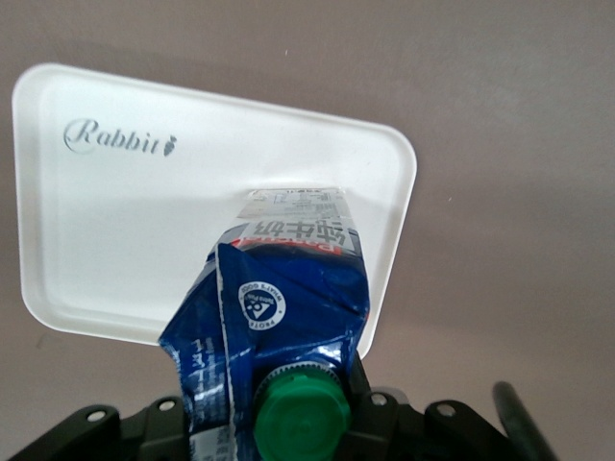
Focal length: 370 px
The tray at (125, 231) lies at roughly 12.0 inches from the camera.
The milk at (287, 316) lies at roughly 4.6 inches from the camera.
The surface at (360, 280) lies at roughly 5.0 inches from the camera.
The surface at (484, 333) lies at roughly 13.5 inches from the camera.
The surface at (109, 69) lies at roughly 10.7 inches from the camera.
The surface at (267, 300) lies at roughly 4.6 inches from the camera.
